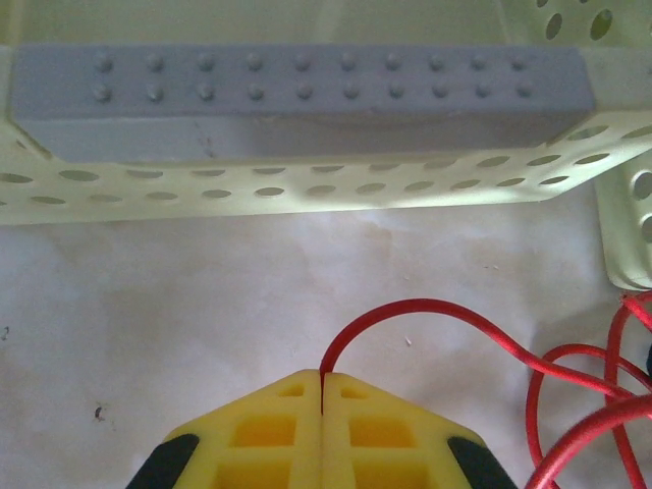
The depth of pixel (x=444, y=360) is 12.8 centimeters.
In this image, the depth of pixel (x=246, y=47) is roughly 5.3 centimeters.
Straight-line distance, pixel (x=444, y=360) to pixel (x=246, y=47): 11.0 centimeters.
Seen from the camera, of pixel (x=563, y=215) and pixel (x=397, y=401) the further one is pixel (x=563, y=215).
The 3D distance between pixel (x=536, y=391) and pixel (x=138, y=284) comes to 13.0 centimeters.
